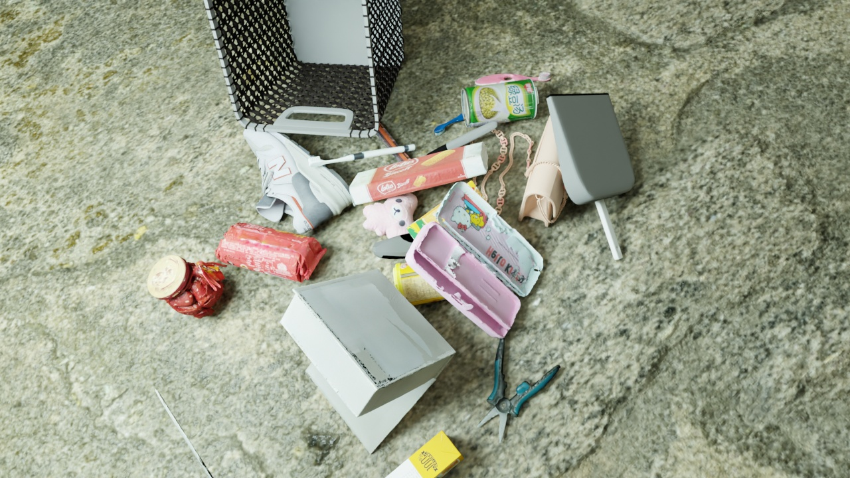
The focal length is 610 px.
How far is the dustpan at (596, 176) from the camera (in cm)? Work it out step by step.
Edges: (579, 94), (617, 260)
Physical span across the view ≈ 26.0 cm
Span in pixels = √((617 − 579)² + (260 − 94)²) = 170 px
Distance from the camera = focal length × physical span ÷ span in pixels = 610 × 26.0 ÷ 170 = 93.3 cm
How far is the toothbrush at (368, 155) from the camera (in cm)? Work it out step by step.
Edges: (307, 162), (415, 148)
Physical span across the view ≈ 18.1 cm
Span in pixels = √((415 − 307)² + (162 − 148)²) = 109 px
Distance from the camera = focal length × physical span ÷ span in pixels = 610 × 18.1 ÷ 109 = 101.3 cm
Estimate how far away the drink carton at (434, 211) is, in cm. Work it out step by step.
Edges: (407, 230), (477, 187)
Physical span across the view ≈ 12.3 cm
Span in pixels = √((477 − 407)² + (230 − 187)²) = 82 px
Distance from the camera = focal length × physical span ÷ span in pixels = 610 × 12.3 ÷ 82 = 91.5 cm
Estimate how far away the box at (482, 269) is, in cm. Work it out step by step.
Edges: (422, 227), (520, 308)
Physical span across the view ≈ 18.4 cm
Span in pixels = √((520 − 422)² + (308 − 227)²) = 127 px
Distance from the camera = focal length × physical span ÷ span in pixels = 610 × 18.4 ÷ 127 = 88.4 cm
